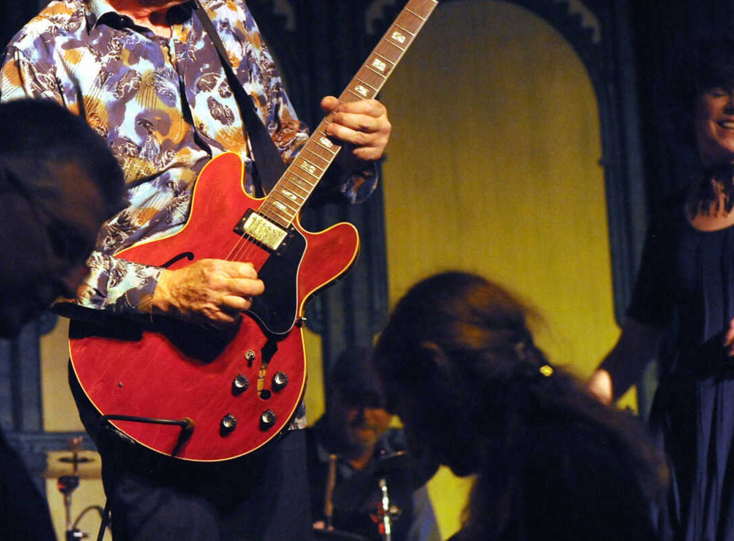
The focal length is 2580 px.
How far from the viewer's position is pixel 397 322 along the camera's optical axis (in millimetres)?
4002

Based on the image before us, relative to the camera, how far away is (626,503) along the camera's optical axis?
3.66 metres

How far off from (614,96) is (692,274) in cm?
623

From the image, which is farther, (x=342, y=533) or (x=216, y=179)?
(x=342, y=533)

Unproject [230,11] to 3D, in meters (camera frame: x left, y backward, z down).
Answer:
(0.30, -5.71, -0.57)

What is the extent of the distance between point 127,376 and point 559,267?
26.1 ft

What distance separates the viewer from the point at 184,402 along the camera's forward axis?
4.86 meters

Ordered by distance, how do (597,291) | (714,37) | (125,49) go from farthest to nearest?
(597,291), (714,37), (125,49)

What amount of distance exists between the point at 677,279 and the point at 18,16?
17.7 ft

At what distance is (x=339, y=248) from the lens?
5227 mm

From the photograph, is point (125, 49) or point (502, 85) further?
point (502, 85)

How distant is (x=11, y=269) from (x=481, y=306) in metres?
1.12

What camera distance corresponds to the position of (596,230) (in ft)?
42.1

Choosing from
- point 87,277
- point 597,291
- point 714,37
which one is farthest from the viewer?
point 597,291

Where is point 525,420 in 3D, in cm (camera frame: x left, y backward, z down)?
(-23, -376, 22)

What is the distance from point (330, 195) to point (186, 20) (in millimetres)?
488

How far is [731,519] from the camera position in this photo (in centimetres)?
630

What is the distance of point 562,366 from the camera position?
156 inches

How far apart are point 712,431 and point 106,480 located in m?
2.11

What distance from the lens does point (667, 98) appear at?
7.61 meters

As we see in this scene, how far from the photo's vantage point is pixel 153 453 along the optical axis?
4.78 meters

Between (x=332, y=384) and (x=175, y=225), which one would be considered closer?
(x=175, y=225)

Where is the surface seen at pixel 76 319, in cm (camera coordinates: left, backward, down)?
(55, -491, 9)
